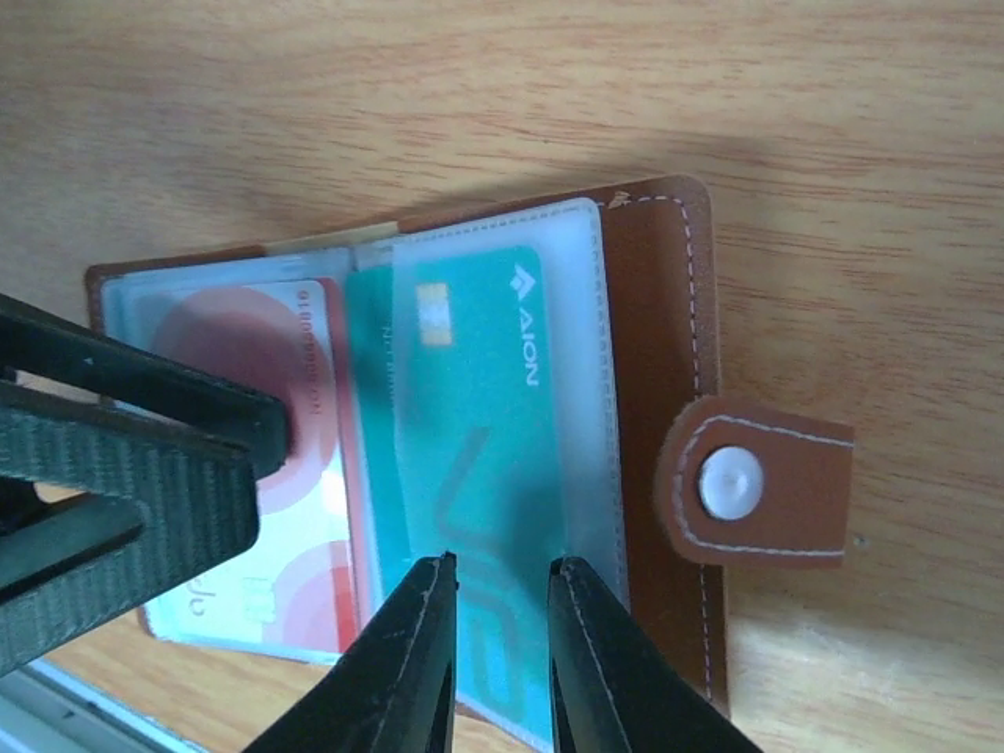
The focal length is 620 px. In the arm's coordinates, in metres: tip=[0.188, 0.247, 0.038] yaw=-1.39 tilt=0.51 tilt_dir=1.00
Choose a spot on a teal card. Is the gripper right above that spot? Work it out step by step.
Teal card: pixel (447, 333)
Where the gripper would land: (518, 572)
Gap right in the image: about -0.013 m
Gap up in the image: about 0.039 m
Image right, in the arm's axes = (cos(yaw), sin(yaw)) = (cos(-1.39), sin(-1.39)) = (0.180, -0.984)
Image up, in the arm's axes = (-sin(yaw), cos(yaw)) = (0.984, 0.180)
Move = gap right * image right + gap up * image up = -0.013 * (0.180, -0.984) + 0.039 * (0.984, 0.180) = (0.036, 0.020) m
New position = tip + move = (0.188, 0.247) + (0.036, 0.020) = (0.224, 0.267) m
Distance to move = sqrt(0.036^2 + 0.020^2) = 0.041 m
Lined up (within 0.02 m)? 0.041 >= 0.02, so no
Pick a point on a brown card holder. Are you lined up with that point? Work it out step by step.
Brown card holder: pixel (656, 220)
Where the gripper would land: (518, 572)
Gap right in the image: about 0.021 m
Gap up in the image: about 0.056 m
Image right, in the arm's axes = (cos(yaw), sin(yaw)) = (cos(-1.39), sin(-1.39)) = (0.180, -0.984)
Image up, in the arm's axes = (-sin(yaw), cos(yaw)) = (0.984, 0.180)
Move = gap right * image right + gap up * image up = 0.021 * (0.180, -0.984) + 0.056 * (0.984, 0.180) = (0.059, -0.011) m
New position = tip + move = (0.188, 0.247) + (0.059, -0.011) = (0.247, 0.236) m
Distance to move = sqrt(0.059^2 + (-0.011)^2) = 0.060 m
Lined up (within 0.02 m)? 0.060 >= 0.02, so no
